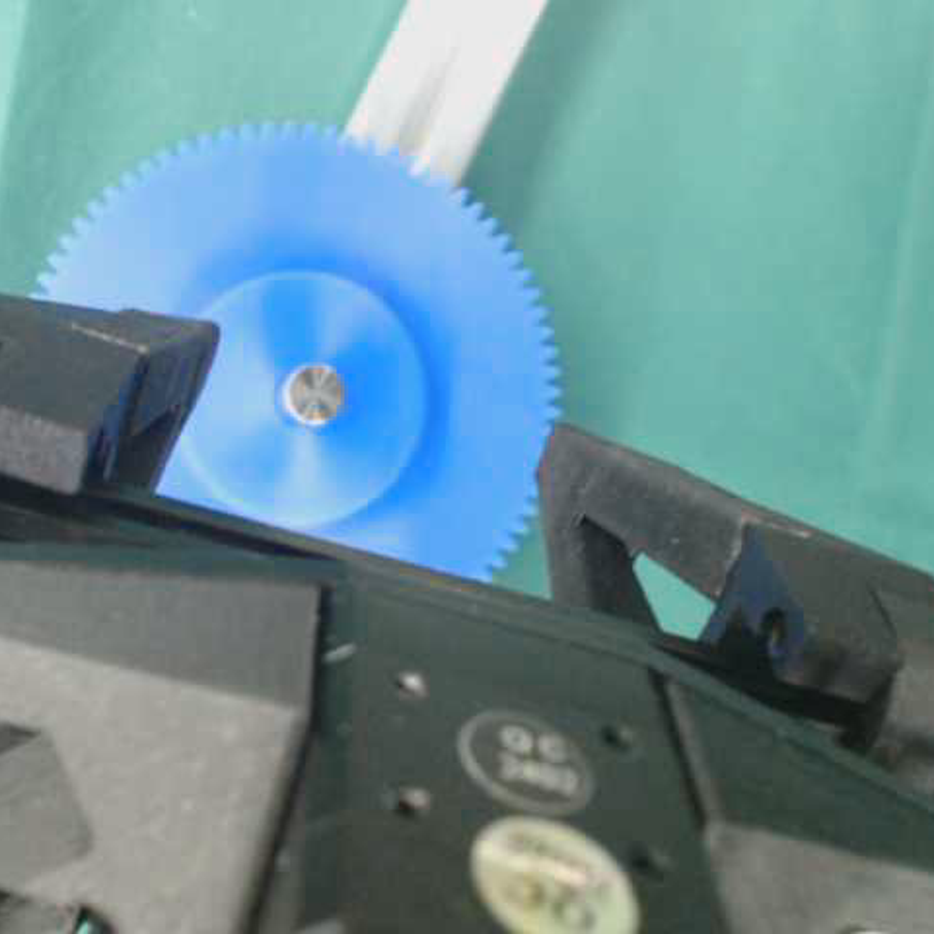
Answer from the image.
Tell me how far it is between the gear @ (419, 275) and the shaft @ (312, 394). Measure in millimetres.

Roughly 35 millimetres in a straight line.

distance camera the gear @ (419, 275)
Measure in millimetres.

It's 265 millimetres away.

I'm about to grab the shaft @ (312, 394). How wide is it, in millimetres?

The shaft @ (312, 394): about 13 millimetres.

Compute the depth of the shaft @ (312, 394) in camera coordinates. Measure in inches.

Estimated at 10.1 inches.

